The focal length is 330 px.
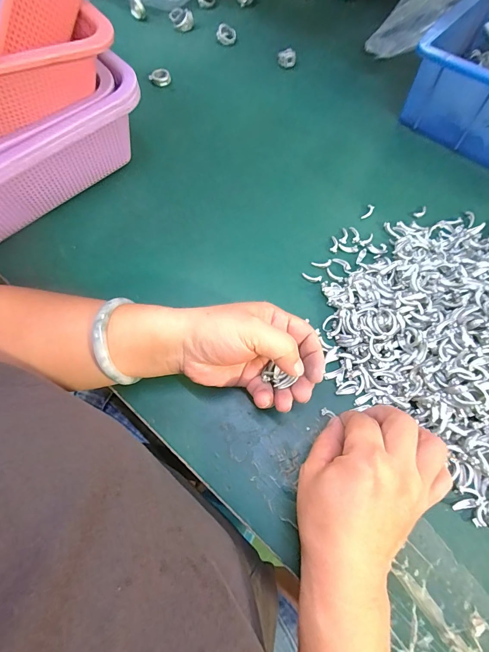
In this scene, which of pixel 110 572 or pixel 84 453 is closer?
pixel 110 572

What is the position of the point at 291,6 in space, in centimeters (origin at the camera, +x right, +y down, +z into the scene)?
(7.5, -51.1, 53.4)

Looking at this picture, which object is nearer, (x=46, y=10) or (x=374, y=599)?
(x=374, y=599)

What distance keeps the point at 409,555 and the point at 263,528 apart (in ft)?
0.34

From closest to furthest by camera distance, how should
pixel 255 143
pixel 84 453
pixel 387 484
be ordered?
pixel 84 453, pixel 387 484, pixel 255 143

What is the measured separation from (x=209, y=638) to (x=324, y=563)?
7.4cm

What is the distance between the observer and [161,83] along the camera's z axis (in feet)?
1.50

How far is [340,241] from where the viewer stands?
0.35 metres

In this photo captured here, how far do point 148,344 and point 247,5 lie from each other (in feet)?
1.97

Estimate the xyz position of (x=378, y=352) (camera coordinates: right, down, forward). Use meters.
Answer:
(0.114, 0.023, 0.285)

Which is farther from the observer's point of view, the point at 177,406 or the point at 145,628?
the point at 177,406

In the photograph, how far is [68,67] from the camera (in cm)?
27.4

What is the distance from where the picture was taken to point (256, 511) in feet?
0.83

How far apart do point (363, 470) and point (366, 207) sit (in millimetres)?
280

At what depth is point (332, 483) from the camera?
205 millimetres

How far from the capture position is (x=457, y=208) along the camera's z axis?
364mm

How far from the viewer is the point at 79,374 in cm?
25.4

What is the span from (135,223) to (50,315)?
5.96 inches

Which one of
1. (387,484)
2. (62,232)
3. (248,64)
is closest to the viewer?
(387,484)

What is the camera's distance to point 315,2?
1.777ft

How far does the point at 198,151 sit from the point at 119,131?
10.4cm

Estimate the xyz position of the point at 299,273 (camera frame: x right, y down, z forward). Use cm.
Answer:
(5.6, -5.3, 33.6)

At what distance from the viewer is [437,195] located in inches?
14.75
